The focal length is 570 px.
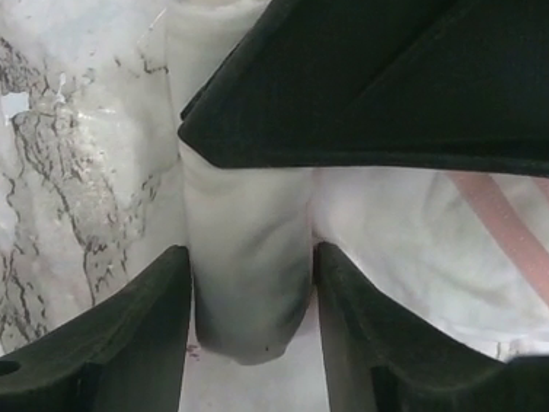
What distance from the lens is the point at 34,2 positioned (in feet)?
0.430

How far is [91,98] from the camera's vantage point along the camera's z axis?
140mm

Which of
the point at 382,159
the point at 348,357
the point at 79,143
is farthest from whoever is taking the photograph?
the point at 79,143

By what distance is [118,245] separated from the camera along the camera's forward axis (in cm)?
15.3

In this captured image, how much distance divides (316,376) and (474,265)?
0.056 meters

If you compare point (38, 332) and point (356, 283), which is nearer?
point (356, 283)

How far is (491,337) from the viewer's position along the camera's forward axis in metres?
0.171

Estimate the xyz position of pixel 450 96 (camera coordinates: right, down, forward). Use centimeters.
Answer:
(3.1, -1.9, 9.9)

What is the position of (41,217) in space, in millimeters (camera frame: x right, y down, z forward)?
(-61, 3, 148)

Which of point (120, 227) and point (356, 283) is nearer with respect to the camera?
point (356, 283)

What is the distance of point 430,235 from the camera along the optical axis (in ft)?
0.519

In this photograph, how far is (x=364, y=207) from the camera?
155 mm

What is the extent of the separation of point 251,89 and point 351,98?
19mm

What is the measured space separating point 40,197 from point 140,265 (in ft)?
0.103

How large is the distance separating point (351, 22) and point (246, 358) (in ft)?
0.312

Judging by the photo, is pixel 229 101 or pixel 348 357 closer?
pixel 348 357

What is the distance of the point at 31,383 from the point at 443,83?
77 millimetres

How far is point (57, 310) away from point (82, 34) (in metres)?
0.075

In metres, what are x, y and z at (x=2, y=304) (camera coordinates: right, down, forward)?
(-0.074, 0.027, 0.155)

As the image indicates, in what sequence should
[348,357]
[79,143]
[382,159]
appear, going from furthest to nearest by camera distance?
[79,143]
[382,159]
[348,357]

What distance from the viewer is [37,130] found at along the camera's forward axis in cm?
14.1

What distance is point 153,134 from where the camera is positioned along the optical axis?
14.4 centimetres

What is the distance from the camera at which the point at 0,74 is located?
0.446ft
